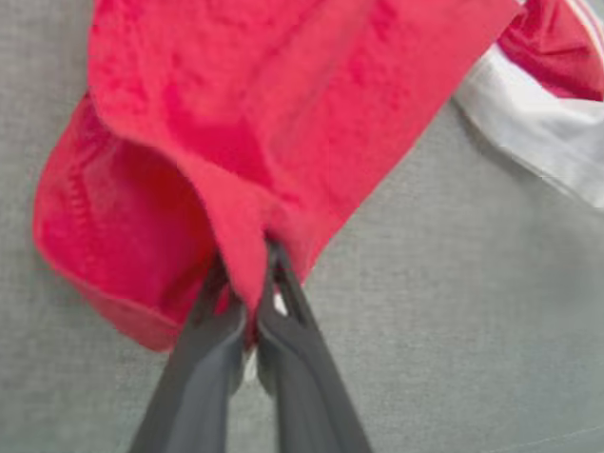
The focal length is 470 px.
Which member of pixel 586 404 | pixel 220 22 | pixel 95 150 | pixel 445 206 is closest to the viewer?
pixel 95 150

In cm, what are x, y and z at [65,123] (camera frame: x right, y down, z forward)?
(-6.9, -3.0, 12.8)

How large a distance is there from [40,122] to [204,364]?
9.5 centimetres

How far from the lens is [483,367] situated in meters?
0.23

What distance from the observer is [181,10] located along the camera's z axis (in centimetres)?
14.8

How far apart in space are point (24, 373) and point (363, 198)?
12.9 centimetres

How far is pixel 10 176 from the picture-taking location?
0.384 ft

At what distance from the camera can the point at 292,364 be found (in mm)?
75

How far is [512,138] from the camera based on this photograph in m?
0.25

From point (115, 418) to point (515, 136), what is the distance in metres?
0.23

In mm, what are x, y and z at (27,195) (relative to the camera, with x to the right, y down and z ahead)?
(-76, -9, 119)

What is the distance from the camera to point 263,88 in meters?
0.15

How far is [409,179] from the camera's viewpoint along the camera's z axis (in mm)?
216

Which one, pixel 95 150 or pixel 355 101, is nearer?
pixel 95 150

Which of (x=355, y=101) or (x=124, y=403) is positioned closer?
(x=124, y=403)

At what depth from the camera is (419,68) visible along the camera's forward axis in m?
0.20

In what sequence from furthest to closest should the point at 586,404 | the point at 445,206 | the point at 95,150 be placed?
the point at 586,404 > the point at 445,206 > the point at 95,150

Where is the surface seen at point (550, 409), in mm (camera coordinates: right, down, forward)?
(136, 101, 271)

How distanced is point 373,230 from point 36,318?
0.13 meters

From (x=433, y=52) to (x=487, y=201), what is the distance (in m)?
0.09

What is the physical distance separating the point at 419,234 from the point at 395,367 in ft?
0.19

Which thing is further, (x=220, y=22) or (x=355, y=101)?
(x=355, y=101)

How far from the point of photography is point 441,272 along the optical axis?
0.22 meters
